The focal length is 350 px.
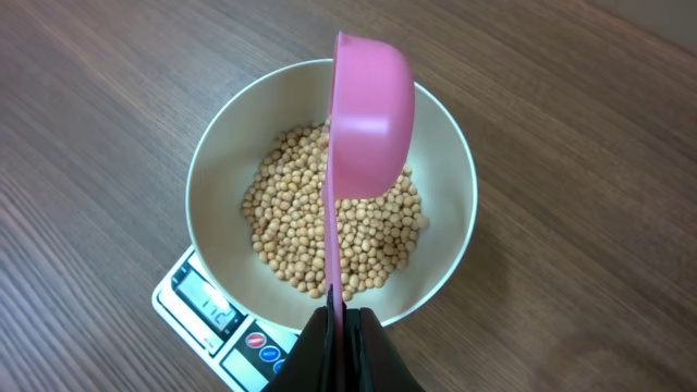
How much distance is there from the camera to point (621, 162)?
0.997ft

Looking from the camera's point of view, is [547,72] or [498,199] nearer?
[498,199]

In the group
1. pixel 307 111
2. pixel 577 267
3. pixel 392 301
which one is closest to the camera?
pixel 392 301

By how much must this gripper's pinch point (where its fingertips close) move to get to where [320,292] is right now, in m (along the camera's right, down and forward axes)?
(-0.016, 0.031, 0.144)

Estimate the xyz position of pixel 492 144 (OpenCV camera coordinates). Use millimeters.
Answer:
(132, -46, 315)

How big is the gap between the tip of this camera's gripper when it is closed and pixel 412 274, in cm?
13.9

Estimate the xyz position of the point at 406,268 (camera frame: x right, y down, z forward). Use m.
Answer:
(0.042, 0.049, 0.239)

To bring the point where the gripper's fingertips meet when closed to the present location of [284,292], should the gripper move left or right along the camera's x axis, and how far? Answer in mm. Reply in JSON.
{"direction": "left", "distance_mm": 39}

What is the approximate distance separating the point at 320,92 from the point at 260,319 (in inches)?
6.03

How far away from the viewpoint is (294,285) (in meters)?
0.24

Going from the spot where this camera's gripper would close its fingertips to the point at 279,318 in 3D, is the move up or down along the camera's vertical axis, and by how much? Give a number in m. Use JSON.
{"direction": "down", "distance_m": 0.032}

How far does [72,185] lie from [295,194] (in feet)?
0.76

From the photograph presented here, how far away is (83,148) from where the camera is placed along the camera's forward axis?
1.102 feet

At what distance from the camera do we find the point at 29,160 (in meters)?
0.34

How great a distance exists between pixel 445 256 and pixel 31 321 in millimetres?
337

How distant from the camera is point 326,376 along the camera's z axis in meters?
0.06

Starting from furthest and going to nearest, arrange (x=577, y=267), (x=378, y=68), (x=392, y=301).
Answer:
(x=577, y=267) > (x=392, y=301) > (x=378, y=68)

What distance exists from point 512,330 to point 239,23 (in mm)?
388

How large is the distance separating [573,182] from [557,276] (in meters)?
0.08

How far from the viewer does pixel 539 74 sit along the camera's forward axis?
334 millimetres

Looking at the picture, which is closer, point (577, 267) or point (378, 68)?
point (378, 68)

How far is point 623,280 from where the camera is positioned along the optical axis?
0.28 m

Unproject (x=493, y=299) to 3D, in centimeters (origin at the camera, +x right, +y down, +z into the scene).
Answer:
(11.7, 8.2, 27.5)

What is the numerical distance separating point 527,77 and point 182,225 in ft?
1.13

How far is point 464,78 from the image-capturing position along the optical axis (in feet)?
1.11

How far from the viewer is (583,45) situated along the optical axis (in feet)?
1.12

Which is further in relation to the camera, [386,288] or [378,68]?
[386,288]
